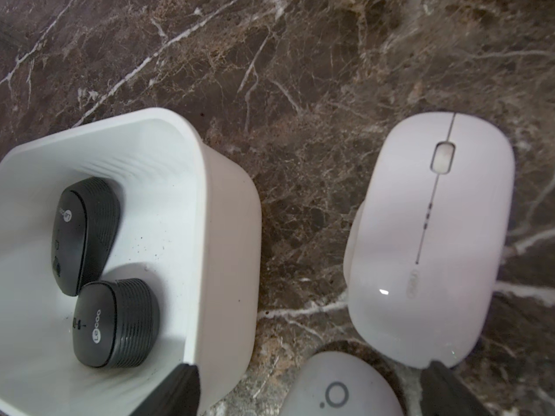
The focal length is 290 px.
How long is the black mouse at <87, 216> at its longest point? 4 inches
From this vantage point, how far off is the white mouse at <428, 227>? 5 inches
